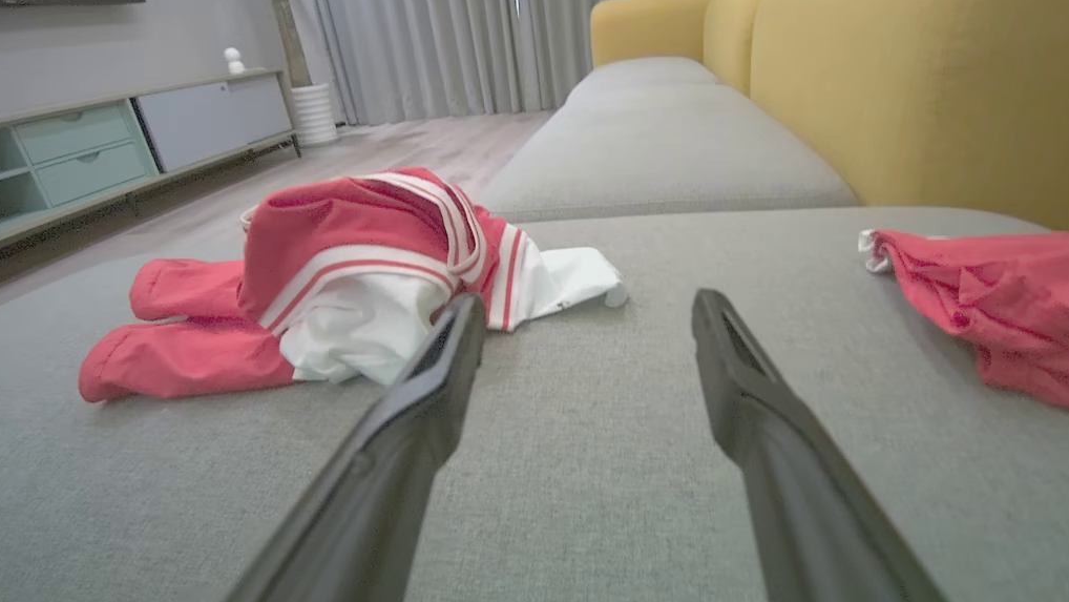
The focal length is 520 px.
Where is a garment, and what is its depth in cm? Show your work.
Position in the image: (373, 244)
Opposite edges: (328, 181), (357, 373)
Apparent span = √((357 - 328)² + (373 - 181)²) = 194 px
True span ≈ 11.0 cm
Depth = focal length · true span / apparent span = 520 · 11.0 / 194 = 29.5 cm
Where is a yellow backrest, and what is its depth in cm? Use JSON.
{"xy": [984, 39], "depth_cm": 53.5}
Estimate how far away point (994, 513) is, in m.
0.20
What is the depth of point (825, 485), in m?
0.07
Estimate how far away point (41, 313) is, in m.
0.44
